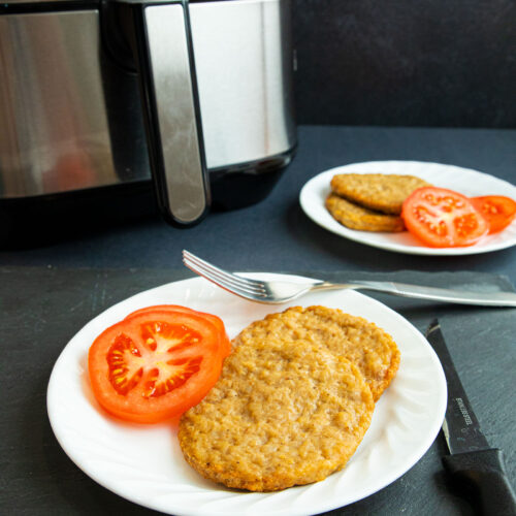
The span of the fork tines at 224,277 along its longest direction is 49 mm.
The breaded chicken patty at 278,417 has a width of 88 mm.
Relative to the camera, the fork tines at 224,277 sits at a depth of 500 mm.
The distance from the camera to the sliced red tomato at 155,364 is 437 mm.
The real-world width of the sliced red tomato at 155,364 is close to 64 mm.
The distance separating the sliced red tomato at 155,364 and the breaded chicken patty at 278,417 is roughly 68 mm.
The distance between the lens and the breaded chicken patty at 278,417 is 407 mm.
